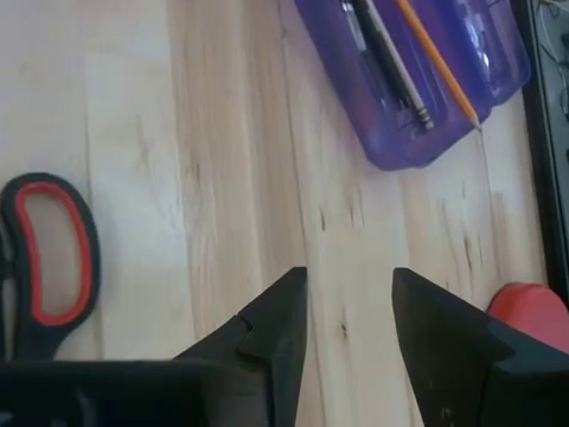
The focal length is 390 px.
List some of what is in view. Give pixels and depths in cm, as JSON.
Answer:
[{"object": "red-handled scissors", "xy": [6, 267], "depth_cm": 17.1}]

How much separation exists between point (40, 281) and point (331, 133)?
193 millimetres

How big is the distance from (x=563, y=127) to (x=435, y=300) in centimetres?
284.3

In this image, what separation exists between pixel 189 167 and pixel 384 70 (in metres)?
0.18

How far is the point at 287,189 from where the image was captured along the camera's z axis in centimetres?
25.2

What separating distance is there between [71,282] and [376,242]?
19.6cm

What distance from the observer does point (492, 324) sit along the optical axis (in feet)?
0.22

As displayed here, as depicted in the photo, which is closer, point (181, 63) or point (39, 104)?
point (39, 104)

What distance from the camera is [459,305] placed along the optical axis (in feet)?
0.25

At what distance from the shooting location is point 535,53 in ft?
1.37

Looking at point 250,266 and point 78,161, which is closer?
point 78,161

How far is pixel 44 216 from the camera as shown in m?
0.18

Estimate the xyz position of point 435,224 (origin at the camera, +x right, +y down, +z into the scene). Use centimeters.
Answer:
(13.2, 1.0, 32.5)

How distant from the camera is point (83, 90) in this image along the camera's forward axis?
7.86 inches

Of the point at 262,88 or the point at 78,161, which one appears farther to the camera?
the point at 262,88

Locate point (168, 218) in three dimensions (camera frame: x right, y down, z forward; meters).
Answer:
(-0.062, 0.003, 0.213)

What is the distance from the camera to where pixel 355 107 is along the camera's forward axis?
0.27 m

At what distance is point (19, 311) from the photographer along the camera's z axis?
171mm
